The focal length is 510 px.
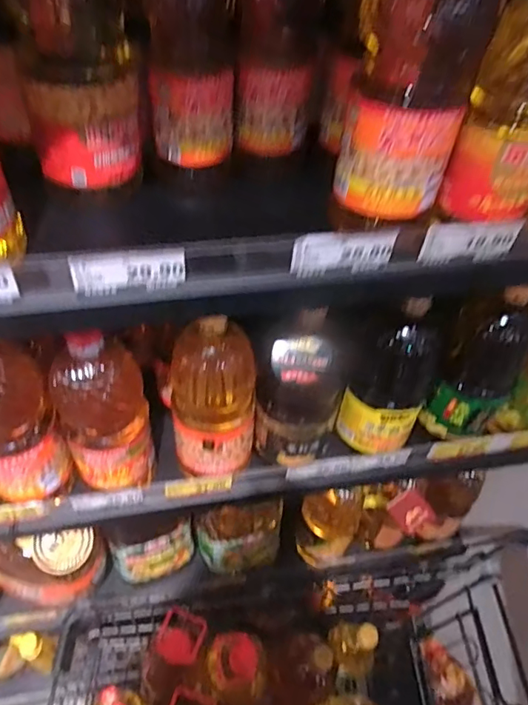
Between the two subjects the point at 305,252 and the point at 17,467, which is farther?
the point at 17,467

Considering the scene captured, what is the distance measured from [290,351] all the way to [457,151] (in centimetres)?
25.6

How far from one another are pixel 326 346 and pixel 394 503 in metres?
0.451

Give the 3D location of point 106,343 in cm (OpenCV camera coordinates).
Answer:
(-17.0, -0.9, 53.8)

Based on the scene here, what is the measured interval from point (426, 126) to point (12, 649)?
124.2 cm

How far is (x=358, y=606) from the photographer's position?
0.916 m

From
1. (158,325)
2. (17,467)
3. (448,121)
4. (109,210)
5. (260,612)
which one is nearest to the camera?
(448,121)

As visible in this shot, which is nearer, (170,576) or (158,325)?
(158,325)

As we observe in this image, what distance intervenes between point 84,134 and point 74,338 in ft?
0.635

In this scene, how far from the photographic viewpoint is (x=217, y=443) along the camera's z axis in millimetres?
638

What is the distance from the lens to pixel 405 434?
727 millimetres

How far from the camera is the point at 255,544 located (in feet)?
3.008

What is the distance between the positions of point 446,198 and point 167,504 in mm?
507

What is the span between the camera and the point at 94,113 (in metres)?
0.435

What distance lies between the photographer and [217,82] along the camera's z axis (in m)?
0.471

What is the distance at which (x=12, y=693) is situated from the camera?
115.5cm

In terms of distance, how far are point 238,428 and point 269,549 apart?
1.404 ft

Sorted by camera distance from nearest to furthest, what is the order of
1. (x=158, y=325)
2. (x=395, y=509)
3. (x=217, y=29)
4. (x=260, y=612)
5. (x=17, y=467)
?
1. (x=217, y=29)
2. (x=17, y=467)
3. (x=158, y=325)
4. (x=395, y=509)
5. (x=260, y=612)

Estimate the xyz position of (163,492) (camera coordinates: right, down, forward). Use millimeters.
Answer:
(-138, 189, 686)

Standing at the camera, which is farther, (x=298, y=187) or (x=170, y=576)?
(x=170, y=576)

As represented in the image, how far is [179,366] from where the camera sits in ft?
1.907

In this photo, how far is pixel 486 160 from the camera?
44.6cm

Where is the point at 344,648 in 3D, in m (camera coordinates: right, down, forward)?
(0.141, 0.530, 0.926)
